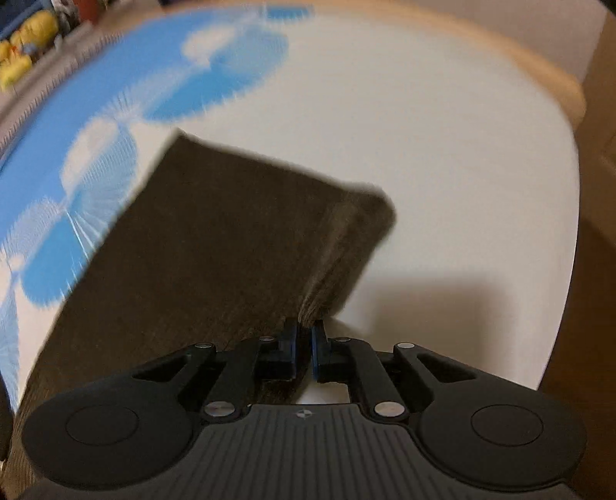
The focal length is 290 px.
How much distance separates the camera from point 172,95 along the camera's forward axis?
336 mm

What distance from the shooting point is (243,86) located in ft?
1.011

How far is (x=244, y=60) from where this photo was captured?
34.0 cm

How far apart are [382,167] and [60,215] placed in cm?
40.3

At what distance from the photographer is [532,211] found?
19.2 cm

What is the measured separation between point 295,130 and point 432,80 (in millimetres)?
181

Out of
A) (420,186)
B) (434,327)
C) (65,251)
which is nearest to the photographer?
(434,327)

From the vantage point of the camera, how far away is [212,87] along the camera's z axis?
322mm

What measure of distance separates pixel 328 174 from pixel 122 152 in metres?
0.279

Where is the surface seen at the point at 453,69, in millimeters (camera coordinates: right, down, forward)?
(188, -241, 273)

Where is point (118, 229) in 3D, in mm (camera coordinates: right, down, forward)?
(-172, -26, 223)

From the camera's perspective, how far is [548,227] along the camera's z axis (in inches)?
7.24

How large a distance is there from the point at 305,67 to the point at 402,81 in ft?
0.403

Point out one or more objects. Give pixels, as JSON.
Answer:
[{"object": "pant leg", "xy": [216, 246]}, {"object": "brown floor", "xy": [585, 269]}]

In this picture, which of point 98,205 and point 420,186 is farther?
point 98,205

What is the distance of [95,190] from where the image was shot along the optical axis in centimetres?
28.4

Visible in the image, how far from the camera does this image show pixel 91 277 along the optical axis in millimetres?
208

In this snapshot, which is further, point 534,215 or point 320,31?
point 320,31
